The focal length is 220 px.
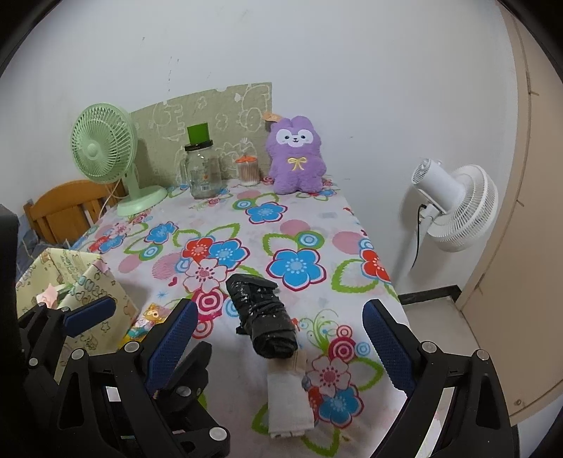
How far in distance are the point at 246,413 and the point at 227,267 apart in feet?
0.654

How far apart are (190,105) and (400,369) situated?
68.8cm

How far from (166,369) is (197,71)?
0.669 metres

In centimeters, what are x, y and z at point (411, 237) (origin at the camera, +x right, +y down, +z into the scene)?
(52.9, -1.4, 75.3)

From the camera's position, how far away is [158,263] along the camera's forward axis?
31.5 cm

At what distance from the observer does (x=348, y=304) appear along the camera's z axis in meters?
0.236

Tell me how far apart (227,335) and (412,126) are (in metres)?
0.725

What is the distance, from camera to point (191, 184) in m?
0.493

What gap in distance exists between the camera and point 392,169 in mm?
605

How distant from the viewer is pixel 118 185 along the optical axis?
1.950 feet

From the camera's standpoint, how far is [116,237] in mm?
394

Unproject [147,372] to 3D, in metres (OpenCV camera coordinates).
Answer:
(-0.047, 0.047, 0.057)

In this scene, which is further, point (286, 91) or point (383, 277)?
point (286, 91)

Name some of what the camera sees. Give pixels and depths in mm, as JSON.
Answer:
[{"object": "crinkly black plastic roll", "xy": [262, 317], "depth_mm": 190}, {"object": "folded white cloth", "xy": [289, 405], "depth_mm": 136}]

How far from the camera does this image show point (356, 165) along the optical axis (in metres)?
0.605

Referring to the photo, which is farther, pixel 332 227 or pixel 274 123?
pixel 274 123

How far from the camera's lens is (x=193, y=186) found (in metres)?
0.492

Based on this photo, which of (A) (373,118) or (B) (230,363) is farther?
(A) (373,118)
